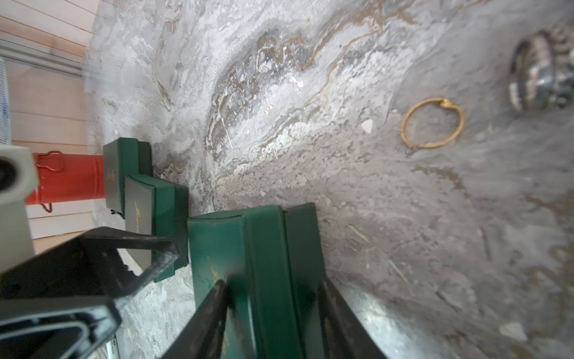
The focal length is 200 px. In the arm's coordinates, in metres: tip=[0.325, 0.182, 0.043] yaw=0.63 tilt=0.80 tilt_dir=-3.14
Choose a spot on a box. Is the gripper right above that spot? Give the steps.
Box: pixel (267, 248)
Spot straight below the gripper: (276, 291)
Error right in the image ≈ 0.000 m
Error up in the image ≈ 0.021 m
Image right, in the arm's axes = (cos(yaw), sin(yaw)) = (cos(0.63), sin(0.63)) = (0.808, 0.589)
Image up, in the arm's axes = (-sin(yaw), cos(yaw)) = (-0.589, 0.808)
Move = error right * image right + error up * image up = 0.000 * (0.808, 0.589) + 0.021 * (-0.589, 0.808) = (-0.012, 0.017) m
New position = tip + move = (0.325, 0.182) + (-0.012, 0.017) = (0.313, 0.199) m
Distance to move = sqrt((-0.012)^2 + 0.017^2) = 0.021 m
Lined up (within 0.02 m)? 0.021 >= 0.02, so no
